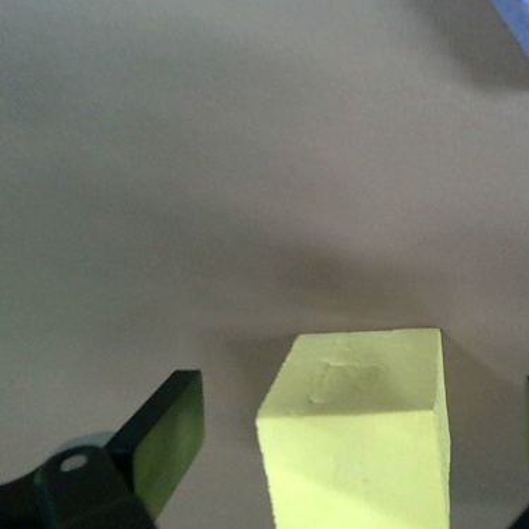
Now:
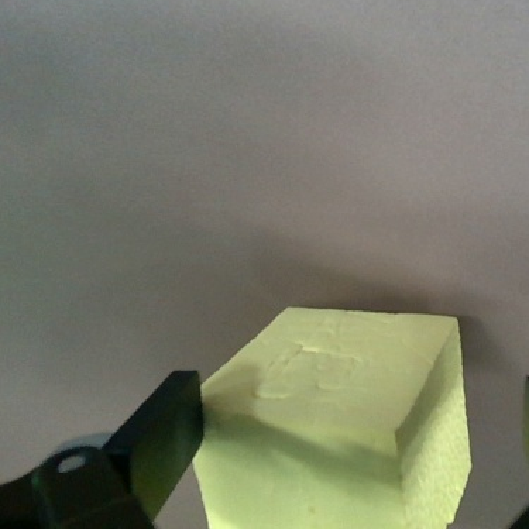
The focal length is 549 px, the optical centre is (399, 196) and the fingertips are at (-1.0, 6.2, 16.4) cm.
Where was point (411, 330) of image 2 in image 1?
[410, 341]
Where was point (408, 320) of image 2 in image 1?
[404, 334]
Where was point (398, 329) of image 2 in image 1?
[399, 341]
